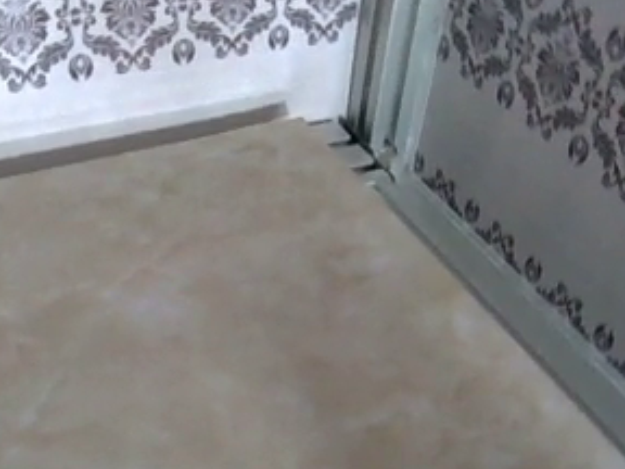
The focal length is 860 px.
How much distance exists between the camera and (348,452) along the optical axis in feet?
1.084

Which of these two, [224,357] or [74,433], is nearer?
[74,433]

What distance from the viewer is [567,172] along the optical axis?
456 millimetres

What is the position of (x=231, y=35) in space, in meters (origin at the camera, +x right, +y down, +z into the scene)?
(-0.047, -0.112, 0.508)

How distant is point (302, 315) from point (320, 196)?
0.098 meters

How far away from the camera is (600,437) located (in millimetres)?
350

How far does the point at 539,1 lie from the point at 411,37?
0.094m

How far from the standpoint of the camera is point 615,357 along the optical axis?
43.5cm

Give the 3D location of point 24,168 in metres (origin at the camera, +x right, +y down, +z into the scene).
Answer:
(-0.161, -0.036, 0.477)

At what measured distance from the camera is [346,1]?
533mm

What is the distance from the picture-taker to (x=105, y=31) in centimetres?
46.8

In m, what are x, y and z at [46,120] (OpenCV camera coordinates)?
(-0.148, -0.062, 0.478)

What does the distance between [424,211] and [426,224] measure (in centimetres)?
1.6

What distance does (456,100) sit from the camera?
527mm

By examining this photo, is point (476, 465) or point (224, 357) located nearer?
point (476, 465)

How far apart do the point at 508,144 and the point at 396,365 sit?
6.90 inches

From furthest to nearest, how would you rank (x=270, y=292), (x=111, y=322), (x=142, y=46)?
(x=142, y=46), (x=270, y=292), (x=111, y=322)

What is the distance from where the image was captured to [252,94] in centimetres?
53.6

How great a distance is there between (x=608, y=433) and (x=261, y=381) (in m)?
0.159

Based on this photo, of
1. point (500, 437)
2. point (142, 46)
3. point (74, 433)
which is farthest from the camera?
point (142, 46)

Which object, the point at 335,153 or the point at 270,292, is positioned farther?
the point at 335,153

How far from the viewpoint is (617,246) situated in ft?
1.416

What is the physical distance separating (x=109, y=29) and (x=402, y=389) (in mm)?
252
